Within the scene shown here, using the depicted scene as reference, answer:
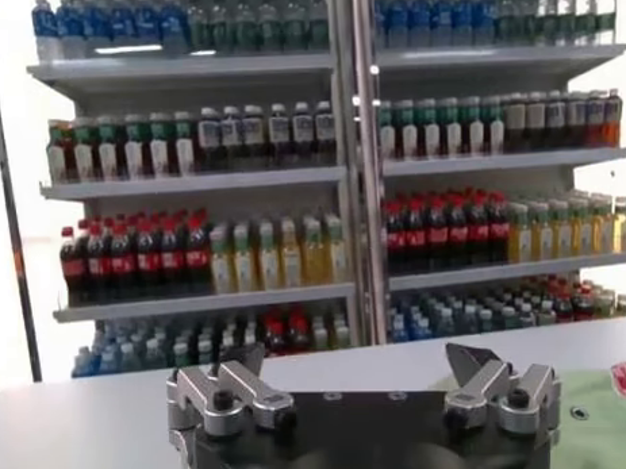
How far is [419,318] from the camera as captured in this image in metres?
1.46

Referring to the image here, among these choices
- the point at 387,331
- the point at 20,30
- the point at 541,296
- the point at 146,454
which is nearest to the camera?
the point at 146,454

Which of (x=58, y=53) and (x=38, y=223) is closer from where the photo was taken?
(x=58, y=53)

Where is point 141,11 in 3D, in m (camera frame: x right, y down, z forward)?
(-0.495, -0.644, 1.312)

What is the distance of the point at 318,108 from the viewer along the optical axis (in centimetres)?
138.4

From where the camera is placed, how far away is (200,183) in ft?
4.32

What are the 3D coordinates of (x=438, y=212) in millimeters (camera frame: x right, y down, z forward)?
(404, -69, 1417)

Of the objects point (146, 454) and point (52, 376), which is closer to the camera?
point (146, 454)

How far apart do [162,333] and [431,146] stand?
1.05 m

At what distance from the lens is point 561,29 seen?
1444mm

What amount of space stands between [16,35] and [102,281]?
1.13 meters

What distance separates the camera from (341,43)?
52.03 inches

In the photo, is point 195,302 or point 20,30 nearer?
point 195,302

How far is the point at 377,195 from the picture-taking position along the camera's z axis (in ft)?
4.11

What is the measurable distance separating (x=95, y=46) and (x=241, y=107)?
0.49 metres

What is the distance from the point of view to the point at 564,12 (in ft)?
4.68

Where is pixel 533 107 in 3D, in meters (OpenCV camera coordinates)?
(0.719, -0.413, 1.429)

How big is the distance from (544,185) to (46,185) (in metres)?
1.78

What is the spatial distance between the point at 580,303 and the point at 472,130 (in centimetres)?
68.4

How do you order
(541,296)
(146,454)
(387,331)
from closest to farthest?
(146,454)
(387,331)
(541,296)

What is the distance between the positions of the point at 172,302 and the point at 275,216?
0.52 metres

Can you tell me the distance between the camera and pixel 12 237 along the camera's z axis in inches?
47.05

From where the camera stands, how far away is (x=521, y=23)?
4.684 ft
